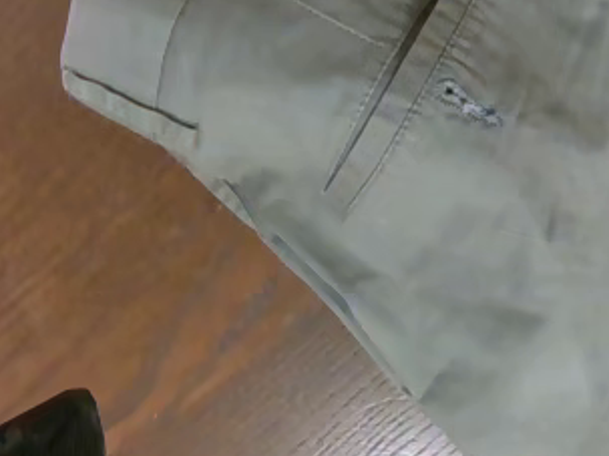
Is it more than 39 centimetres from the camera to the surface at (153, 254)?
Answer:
no
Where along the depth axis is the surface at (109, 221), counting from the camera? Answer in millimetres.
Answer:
307 millimetres from the camera.
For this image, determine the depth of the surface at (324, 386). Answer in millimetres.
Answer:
The surface at (324, 386) sits about 293 millimetres away.
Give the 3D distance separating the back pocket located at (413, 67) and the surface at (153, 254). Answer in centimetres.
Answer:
15.2 centimetres or so.
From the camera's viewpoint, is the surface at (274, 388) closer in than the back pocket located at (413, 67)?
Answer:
no
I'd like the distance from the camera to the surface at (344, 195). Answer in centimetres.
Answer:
It's 23.4 centimetres away.
